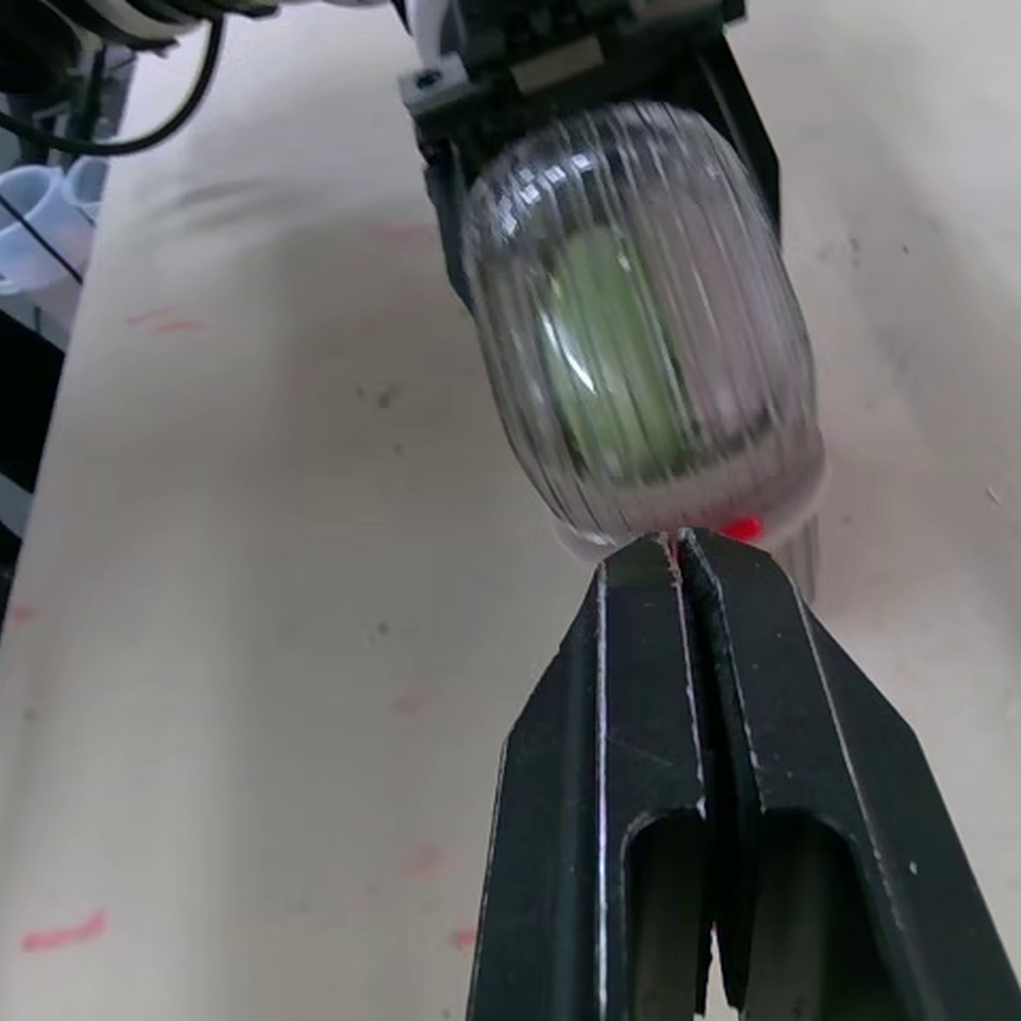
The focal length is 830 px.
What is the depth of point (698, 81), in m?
0.17
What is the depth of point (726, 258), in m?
0.13
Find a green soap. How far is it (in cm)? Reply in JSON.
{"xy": [609, 360], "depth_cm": 12.7}
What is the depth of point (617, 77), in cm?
17.0
